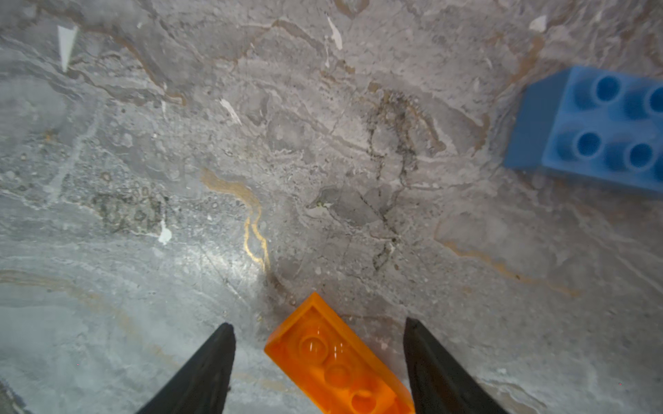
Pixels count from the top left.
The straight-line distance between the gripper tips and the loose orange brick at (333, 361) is 2.0 centimetres.
